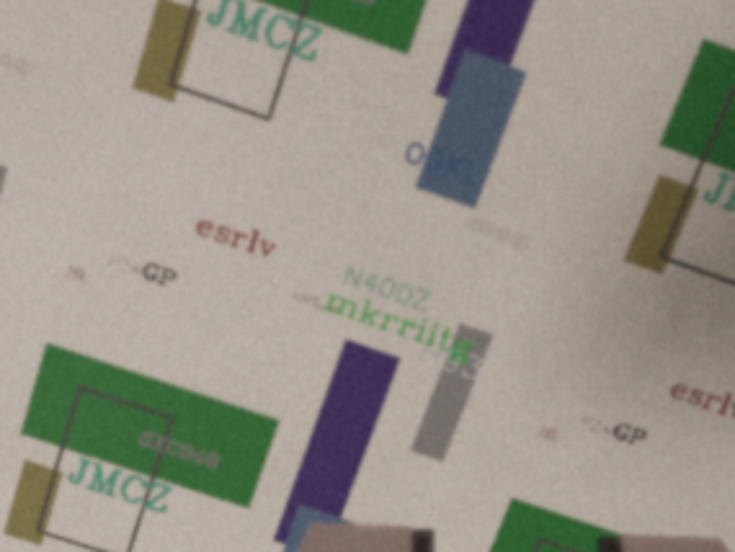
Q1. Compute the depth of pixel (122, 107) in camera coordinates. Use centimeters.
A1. About 14.7 cm

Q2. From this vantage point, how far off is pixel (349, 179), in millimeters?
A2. About 148 mm

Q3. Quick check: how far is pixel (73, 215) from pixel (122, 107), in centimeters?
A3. About 1.5 cm

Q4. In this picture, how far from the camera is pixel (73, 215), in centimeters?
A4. About 15.1 cm

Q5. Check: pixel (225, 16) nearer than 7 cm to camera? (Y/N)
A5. N

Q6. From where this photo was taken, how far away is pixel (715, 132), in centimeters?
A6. About 14.4 cm

